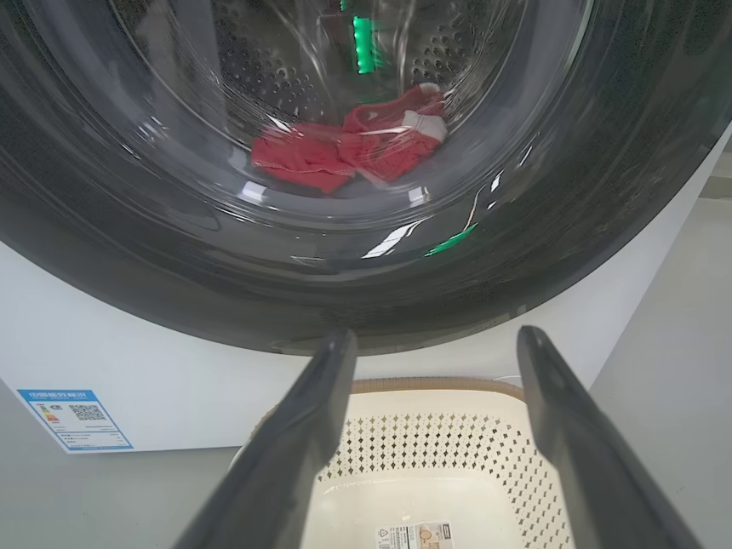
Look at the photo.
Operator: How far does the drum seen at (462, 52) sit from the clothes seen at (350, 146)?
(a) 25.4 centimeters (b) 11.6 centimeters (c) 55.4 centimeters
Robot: (b)
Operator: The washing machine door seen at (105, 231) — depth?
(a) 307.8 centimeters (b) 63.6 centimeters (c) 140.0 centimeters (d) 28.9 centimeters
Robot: (d)
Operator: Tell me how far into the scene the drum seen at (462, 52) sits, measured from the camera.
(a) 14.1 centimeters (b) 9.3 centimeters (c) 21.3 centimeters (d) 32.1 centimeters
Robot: (d)
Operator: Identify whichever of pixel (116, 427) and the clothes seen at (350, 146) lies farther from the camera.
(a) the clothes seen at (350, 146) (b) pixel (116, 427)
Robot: (b)
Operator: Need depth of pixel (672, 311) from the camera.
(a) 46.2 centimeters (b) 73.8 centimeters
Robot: (b)
